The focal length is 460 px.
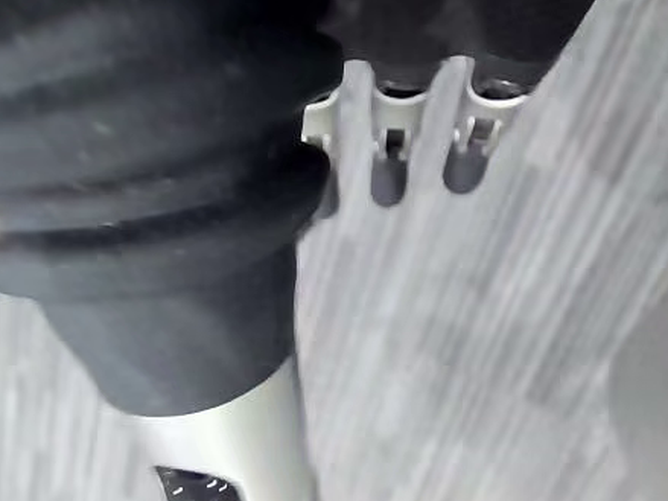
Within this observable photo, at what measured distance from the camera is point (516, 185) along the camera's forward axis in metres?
0.491

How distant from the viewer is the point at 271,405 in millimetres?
82

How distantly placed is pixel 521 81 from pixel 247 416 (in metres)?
0.104

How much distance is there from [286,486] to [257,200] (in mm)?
64

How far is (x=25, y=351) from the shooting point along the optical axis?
0.847m

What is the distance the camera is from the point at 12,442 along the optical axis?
0.885 meters

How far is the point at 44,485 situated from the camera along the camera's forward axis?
0.866 m

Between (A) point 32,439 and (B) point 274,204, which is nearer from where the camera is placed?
(B) point 274,204

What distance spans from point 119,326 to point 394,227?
0.494 meters

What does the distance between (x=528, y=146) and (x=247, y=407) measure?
482 mm

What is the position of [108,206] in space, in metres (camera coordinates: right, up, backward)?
(-0.027, 0.005, -0.058)

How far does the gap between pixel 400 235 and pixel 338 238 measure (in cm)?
8.0

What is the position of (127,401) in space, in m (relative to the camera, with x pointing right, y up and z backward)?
(-0.031, -0.023, -0.071)

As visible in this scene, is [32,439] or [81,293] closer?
[81,293]

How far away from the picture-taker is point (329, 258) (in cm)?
58.5

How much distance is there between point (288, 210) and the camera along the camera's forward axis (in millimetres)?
66

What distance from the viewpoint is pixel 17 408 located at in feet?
2.857

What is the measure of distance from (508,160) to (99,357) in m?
0.493

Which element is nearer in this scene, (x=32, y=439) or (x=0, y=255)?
(x=0, y=255)

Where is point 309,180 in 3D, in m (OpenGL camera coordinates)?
(-0.003, 0.010, -0.069)

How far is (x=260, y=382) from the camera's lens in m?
0.077
